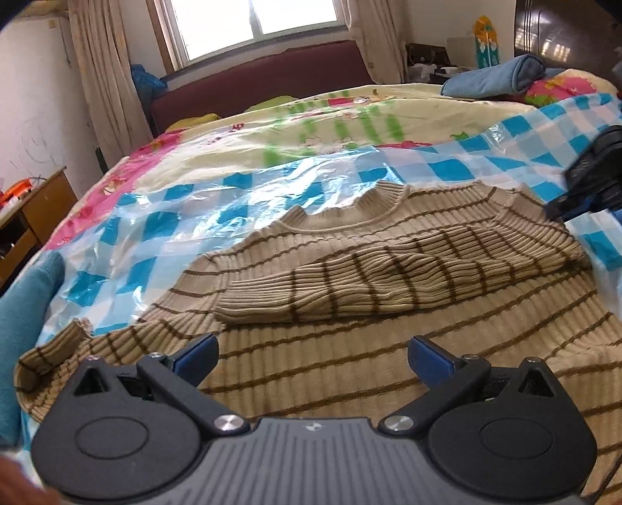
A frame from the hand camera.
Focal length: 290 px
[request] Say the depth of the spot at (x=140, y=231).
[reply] Its depth is about 37.9 cm.
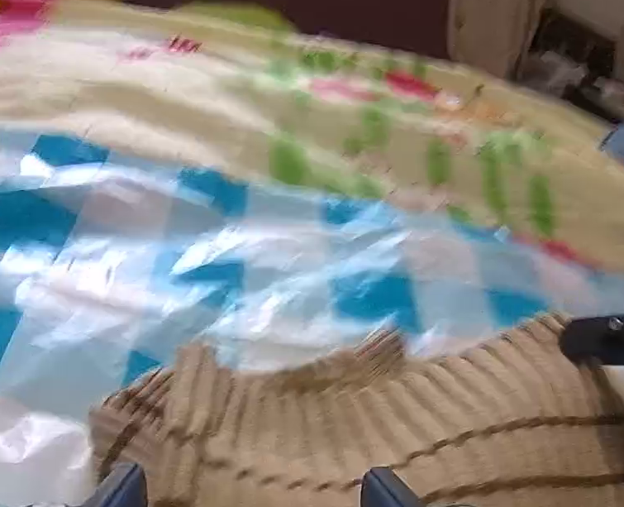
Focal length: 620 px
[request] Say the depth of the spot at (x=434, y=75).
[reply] Its depth is about 102.4 cm.
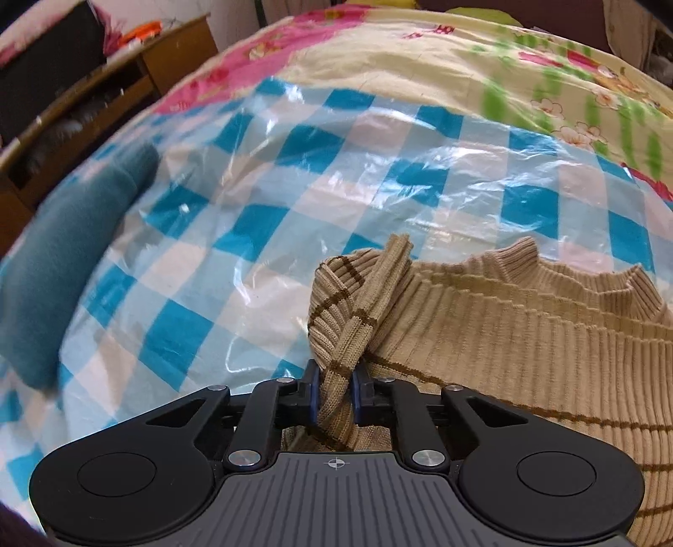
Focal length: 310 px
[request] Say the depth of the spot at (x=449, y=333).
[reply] Its depth is about 17.5 cm.
